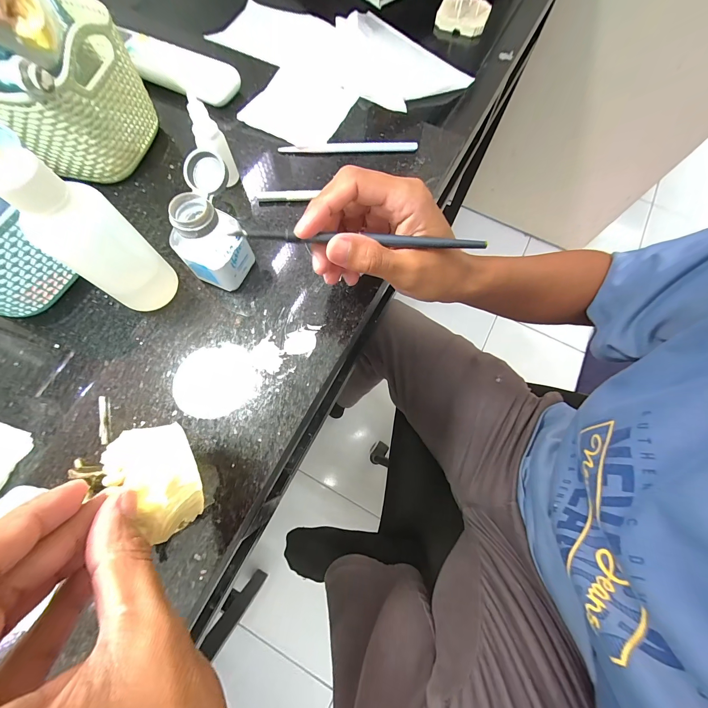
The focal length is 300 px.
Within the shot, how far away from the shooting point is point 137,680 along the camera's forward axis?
0.290 feet

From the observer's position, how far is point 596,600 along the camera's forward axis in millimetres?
212

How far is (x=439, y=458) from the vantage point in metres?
0.506

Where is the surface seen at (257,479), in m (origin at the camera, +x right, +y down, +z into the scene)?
(-0.068, 0.089, 0.213)

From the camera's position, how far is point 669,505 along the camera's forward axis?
17.7cm

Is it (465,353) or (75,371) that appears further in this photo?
(465,353)

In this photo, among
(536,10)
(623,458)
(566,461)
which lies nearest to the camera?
(623,458)

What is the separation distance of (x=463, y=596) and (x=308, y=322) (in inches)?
12.43

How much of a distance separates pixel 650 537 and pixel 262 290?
12.44 inches

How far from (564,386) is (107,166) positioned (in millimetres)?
1257

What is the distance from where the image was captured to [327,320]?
0.824 feet

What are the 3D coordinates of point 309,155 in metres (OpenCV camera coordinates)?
(-0.046, -0.201, 0.306)

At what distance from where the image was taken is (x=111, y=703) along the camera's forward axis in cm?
8.2

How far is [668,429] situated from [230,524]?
30.3cm

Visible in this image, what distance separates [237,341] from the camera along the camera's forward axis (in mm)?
243

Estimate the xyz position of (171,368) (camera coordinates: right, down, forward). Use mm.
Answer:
(-143, 12, 236)

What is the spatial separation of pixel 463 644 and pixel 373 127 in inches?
19.16

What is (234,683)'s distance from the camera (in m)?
0.762

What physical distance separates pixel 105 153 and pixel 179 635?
0.347m

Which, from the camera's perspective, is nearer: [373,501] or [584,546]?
[584,546]

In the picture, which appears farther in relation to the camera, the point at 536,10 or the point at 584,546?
the point at 536,10

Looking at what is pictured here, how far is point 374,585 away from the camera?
36.9cm

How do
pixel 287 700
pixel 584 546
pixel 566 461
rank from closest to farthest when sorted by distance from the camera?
pixel 584 546, pixel 566 461, pixel 287 700
